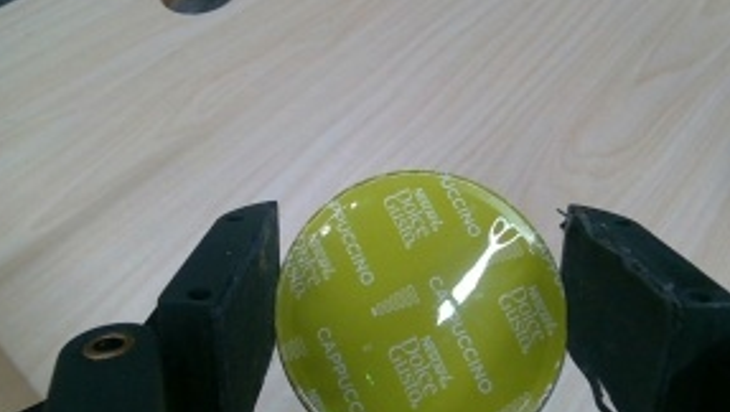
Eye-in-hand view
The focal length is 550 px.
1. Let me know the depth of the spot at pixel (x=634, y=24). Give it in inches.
around 13.6 in
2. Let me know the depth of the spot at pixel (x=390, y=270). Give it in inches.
around 3.8 in
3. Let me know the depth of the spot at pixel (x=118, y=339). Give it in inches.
around 2.7 in
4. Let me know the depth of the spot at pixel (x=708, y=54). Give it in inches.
around 12.9 in
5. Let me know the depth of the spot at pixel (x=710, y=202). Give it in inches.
around 10.4 in
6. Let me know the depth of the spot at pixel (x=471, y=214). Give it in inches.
around 3.9 in
